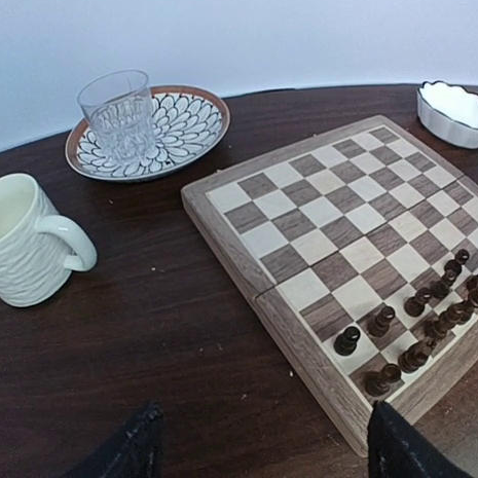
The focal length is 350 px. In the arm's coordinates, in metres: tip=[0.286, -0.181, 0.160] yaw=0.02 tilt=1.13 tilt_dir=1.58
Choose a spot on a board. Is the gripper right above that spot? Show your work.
Board: at (328, 228)
Going straight down, the gripper lands at: (263, 458)
Offset right in the image ≈ 0.056 m
Offset up in the image ≈ 0.183 m
Image right, in the arm's axes = (cos(yaw), sin(yaw)) = (cos(0.02), sin(0.02)) = (1.000, 0.020)
Image up, in the arm's axes = (-sin(yaw), cos(yaw)) = (-0.020, 1.000)
Move = offset right × image right + offset up × image up = 0.056 × (1.000, 0.020) + 0.183 × (-0.020, 1.000) = (0.052, 0.184) m
Goal = tip + move = (0.286, -0.181) + (0.052, 0.184) = (0.338, 0.003) m
Length of the move = √(0.052² + 0.184²) = 0.191 m
Lined up (within 0.02 m)? 0.191 ≥ 0.02, so no
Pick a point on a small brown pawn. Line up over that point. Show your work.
Small brown pawn: at (414, 305)
Going straight down, the gripper lands at: (263, 458)
Offset right in the image ≈ 0.113 m
Offset up in the image ≈ 0.100 m
Image right, in the arm's axes = (cos(yaw), sin(yaw)) = (cos(0.02), sin(0.02)) = (1.000, 0.020)
Image up, in the arm's axes = (-sin(yaw), cos(yaw)) = (-0.020, 1.000)
Move = offset right × image right + offset up × image up = 0.113 × (1.000, 0.020) + 0.100 × (-0.020, 1.000) = (0.111, 0.102) m
Goal = tip + move = (0.286, -0.181) + (0.111, 0.102) = (0.397, -0.079) m
Length of the move = √(0.111² + 0.102²) = 0.151 m
Lined up already (within 0.02 m)? 0.151 ≥ 0.02, so no
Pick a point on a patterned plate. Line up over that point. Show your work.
Patterned plate: at (190, 117)
Going straight down, the gripper lands at: (263, 458)
Offset right in the image ≈ -0.100 m
Offset up in the image ≈ 0.390 m
Image right, in the arm's axes = (cos(yaw), sin(yaw)) = (cos(0.02), sin(0.02)) = (1.000, 0.020)
Image up, in the arm's axes = (-sin(yaw), cos(yaw)) = (-0.020, 1.000)
Move = offset right × image right + offset up × image up = -0.100 × (1.000, 0.020) + 0.390 × (-0.020, 1.000) = (-0.108, 0.388) m
Goal = tip + move = (0.286, -0.181) + (-0.108, 0.388) = (0.178, 0.207) m
Length of the move = √((-0.108)² + 0.388²) = 0.403 m
Lined up already (within 0.02 m)? 0.403 ≥ 0.02, so no
